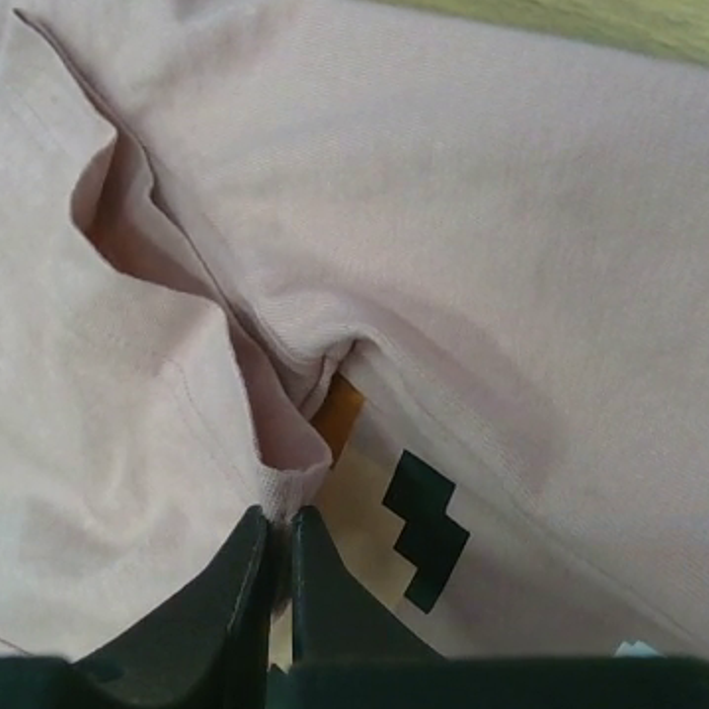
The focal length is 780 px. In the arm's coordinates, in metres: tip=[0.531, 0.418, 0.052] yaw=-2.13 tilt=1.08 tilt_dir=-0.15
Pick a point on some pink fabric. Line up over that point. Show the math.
Pink fabric: pixel (121, 196)
Where the gripper would land: (357, 518)
Offset right in the picture ≈ -0.056 m
Offset up in the picture ≈ 0.080 m
Picture right, in the arm's axes = (cos(yaw), sin(yaw)) = (cos(-2.13), sin(-2.13)) = (-0.531, -0.848)
Picture up, in the arm's axes = (-sin(yaw), cos(yaw)) = (0.848, -0.531)
Move = offset right × picture right + offset up × picture up = -0.056 × (-0.531, -0.848) + 0.080 × (0.848, -0.531) = (0.098, 0.005) m
Goal = tip + move = (0.531, 0.418) + (0.098, 0.005) = (0.629, 0.423) m
Distance to move = √(0.098² + 0.005²) = 0.098 m
Lined up before moving (within 0.02 m)? 0.098 ≥ 0.02, so no
